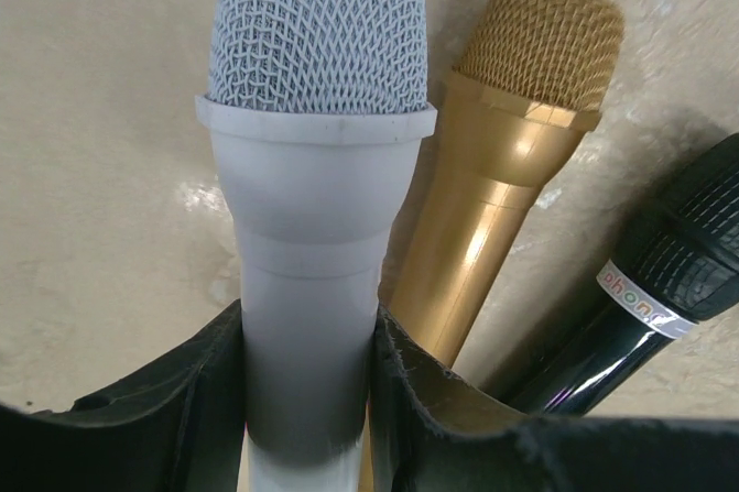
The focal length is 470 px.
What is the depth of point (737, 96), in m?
0.17
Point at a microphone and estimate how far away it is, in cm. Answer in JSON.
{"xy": [707, 244], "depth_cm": 15.4}
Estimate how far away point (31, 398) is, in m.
0.23
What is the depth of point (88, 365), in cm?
22.6
